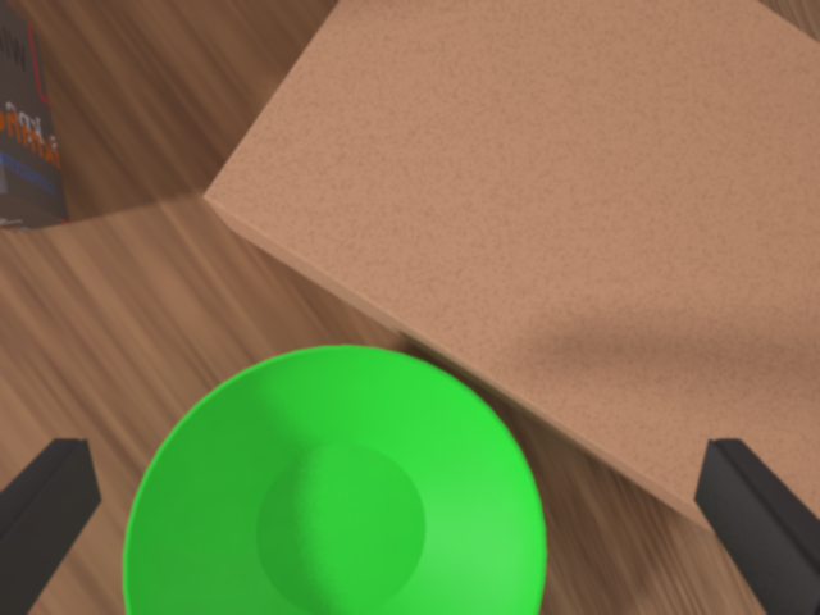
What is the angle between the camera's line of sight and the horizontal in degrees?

82 deg.

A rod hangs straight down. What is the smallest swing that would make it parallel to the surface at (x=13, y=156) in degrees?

0 deg.

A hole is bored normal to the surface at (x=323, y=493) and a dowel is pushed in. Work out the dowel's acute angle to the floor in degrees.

90 deg.

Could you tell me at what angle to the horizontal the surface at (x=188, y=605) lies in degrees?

39 deg.

